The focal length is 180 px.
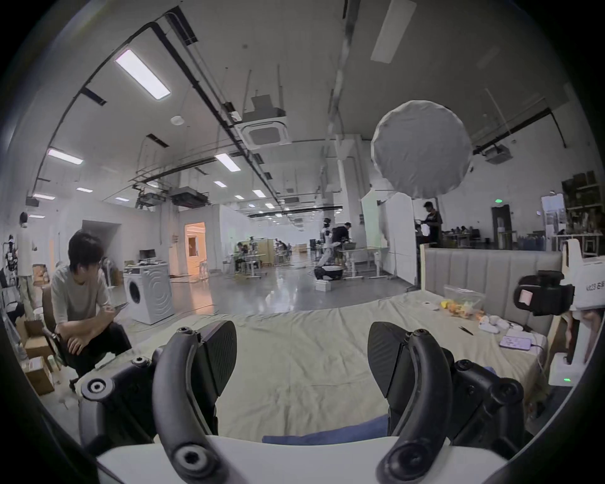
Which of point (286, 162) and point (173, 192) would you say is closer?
point (173, 192)

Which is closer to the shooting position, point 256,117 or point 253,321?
point 253,321

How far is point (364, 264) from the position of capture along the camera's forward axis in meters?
5.884

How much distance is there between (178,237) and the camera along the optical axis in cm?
684.2

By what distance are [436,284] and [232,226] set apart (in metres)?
7.733

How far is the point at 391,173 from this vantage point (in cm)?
133.1

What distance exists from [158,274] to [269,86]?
5179mm

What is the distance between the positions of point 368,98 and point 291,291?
5.933 meters

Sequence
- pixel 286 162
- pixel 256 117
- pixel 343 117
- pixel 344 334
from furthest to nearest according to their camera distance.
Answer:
pixel 286 162, pixel 343 117, pixel 256 117, pixel 344 334

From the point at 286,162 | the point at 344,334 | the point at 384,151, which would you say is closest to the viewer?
the point at 344,334

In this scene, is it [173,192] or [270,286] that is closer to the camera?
[270,286]

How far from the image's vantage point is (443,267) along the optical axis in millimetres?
1016

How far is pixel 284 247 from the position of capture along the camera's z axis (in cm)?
753.9

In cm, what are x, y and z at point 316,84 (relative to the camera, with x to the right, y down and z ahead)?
(37.3, -440.9, 370.5)

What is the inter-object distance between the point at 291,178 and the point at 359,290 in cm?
676.4

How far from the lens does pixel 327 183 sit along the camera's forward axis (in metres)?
7.860

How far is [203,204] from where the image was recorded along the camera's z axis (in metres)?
7.075

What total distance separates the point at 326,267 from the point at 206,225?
18.220ft

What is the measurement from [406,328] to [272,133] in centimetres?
382.8

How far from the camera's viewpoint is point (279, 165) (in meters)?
8.260

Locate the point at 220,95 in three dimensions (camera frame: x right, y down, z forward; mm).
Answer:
(-2314, -4156, 3588)

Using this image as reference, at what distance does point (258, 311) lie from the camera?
2624mm

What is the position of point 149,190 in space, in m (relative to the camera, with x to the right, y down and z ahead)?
(-6.486, -2.230, 5.567)
